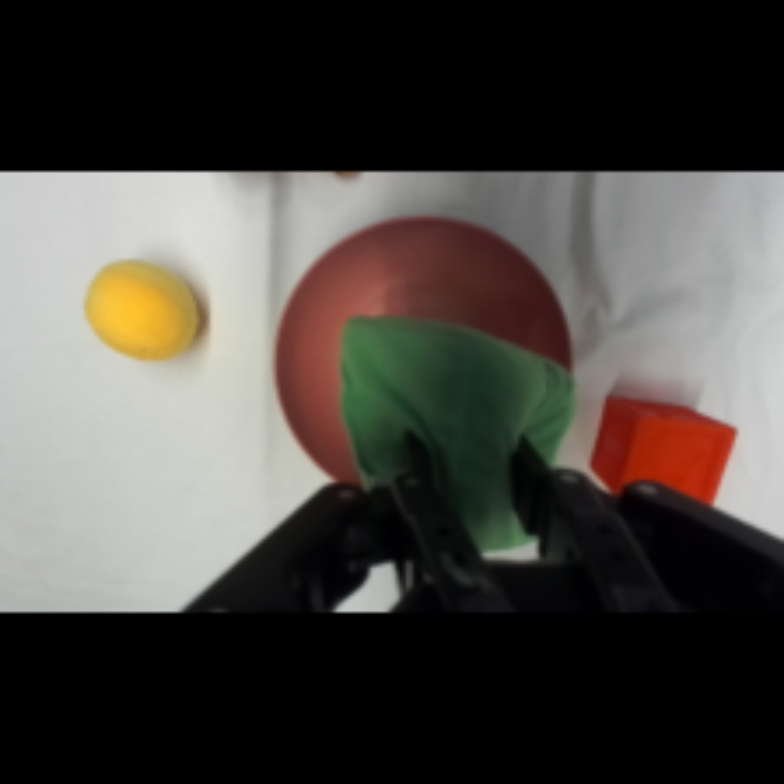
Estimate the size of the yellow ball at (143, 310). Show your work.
Physical size ≈ 6.1 cm
Edges: (143, 264), (143, 358)
Apparent size = 358 - 264 = 94 px
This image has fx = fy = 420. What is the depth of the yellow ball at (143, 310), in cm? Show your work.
Depth = focal length × physical size / apparent size = 420 × 6.1 / 94 = 27.3 cm
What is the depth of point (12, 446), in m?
0.365
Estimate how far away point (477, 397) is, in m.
0.146
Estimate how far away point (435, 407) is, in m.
0.147
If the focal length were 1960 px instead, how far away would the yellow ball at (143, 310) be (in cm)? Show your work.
Depth = focal length × physical size / apparent size = 1960 × 6.1 / 94 = 127.2 cm
